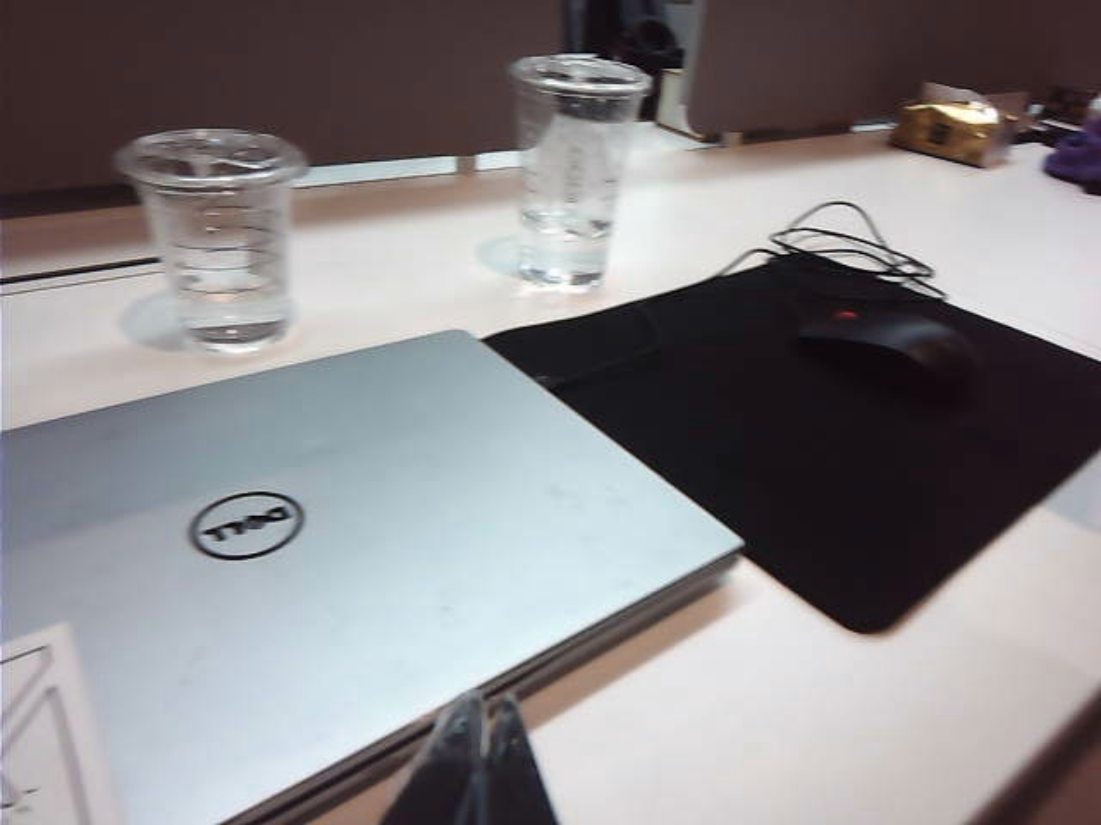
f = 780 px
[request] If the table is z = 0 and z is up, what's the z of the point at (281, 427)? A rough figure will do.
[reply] 0.02 m
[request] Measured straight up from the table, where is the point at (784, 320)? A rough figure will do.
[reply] 0.00 m
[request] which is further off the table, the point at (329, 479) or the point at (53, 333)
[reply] The point at (329, 479)
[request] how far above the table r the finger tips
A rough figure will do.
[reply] 0.14 m
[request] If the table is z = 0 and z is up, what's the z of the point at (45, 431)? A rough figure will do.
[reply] 0.02 m
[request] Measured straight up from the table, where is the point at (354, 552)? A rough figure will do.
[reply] 0.02 m
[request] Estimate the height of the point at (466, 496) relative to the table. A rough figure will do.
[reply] 0.02 m
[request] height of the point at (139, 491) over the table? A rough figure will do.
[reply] 0.02 m
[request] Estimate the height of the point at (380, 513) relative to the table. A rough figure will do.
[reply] 0.02 m
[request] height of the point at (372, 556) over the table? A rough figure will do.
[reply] 0.02 m
